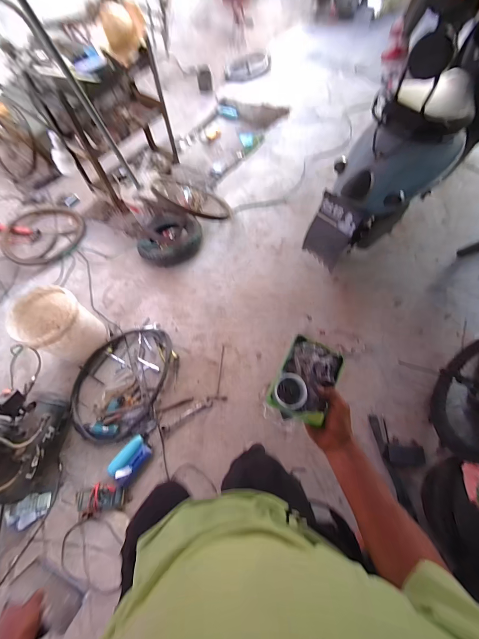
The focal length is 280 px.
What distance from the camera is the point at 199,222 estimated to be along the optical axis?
187.8cm

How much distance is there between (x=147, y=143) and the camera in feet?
7.51

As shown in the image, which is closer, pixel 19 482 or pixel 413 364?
pixel 19 482

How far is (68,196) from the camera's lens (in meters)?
2.29

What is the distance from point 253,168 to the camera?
87.89 inches

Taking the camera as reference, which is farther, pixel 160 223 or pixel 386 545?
pixel 160 223

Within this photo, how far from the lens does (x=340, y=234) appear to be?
1354mm

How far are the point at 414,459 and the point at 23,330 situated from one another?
6.428 ft

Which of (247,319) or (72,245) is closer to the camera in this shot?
(247,319)

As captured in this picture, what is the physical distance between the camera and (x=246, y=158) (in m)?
2.34

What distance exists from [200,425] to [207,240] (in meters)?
1.14

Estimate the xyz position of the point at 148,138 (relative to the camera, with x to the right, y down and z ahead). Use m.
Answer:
(-0.723, -1.444, 2.231)

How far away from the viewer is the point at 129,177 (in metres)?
1.87

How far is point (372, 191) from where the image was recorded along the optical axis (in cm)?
121.6

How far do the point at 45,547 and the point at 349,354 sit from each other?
168.9 cm

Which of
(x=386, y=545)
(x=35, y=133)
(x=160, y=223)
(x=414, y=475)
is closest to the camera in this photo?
(x=386, y=545)

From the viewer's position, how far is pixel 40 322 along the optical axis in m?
1.43

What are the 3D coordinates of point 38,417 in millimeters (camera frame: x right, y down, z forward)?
(-885, 432, 1231)

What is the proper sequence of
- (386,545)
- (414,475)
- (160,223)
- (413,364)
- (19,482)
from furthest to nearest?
1. (160,223)
2. (413,364)
3. (414,475)
4. (19,482)
5. (386,545)

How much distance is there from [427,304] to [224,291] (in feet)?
3.96

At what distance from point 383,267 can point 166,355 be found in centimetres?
143.4

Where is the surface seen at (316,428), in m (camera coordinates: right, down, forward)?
(0.142, 0.202, 0.517)

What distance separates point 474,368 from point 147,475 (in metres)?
1.65
